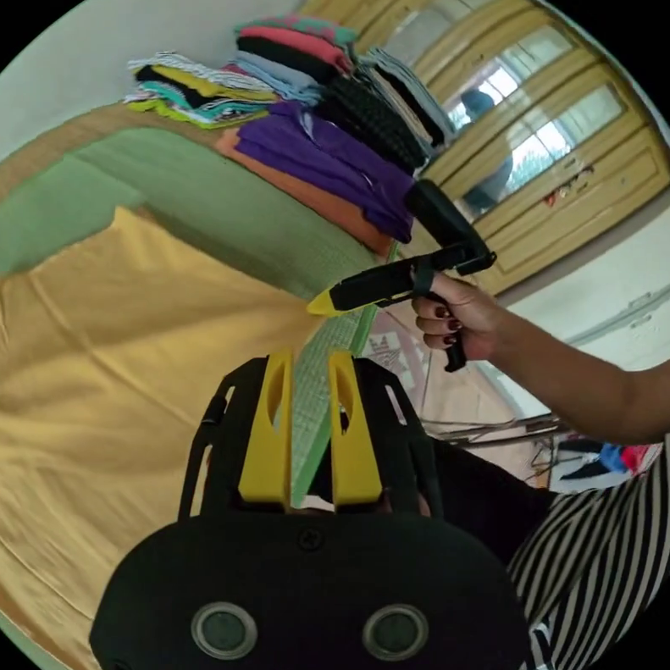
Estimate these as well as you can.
Which object has the greater depth, the spot at [279, 171] or the spot at [166, 241]? Tell me briefly.
Probably the spot at [279, 171].
I wonder if the spot at [395, 196] is further away from the camera than the spot at [224, 347]. (yes/no)
yes
Please tell me the depth of the spot at [146, 247] as seen from the camera. Tell me briefly.
About 0.217 m.
the depth at the spot at [417, 534]? Tell me briefly.
The spot at [417, 534] sits about 0.043 m away.
